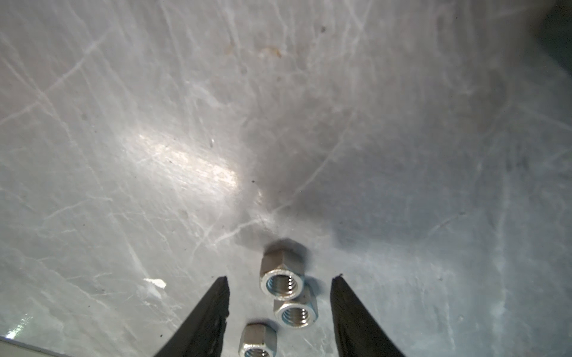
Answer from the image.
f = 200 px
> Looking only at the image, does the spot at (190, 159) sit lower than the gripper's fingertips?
No.
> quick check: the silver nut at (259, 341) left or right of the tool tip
The silver nut at (259, 341)? left.
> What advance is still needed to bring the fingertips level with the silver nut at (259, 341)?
Close to 1.0 centimetres.
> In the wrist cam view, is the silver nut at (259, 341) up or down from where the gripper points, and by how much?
You need 6.3 centimetres down.
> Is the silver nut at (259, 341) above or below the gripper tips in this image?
In the image, the silver nut at (259, 341) is below the gripper tips.
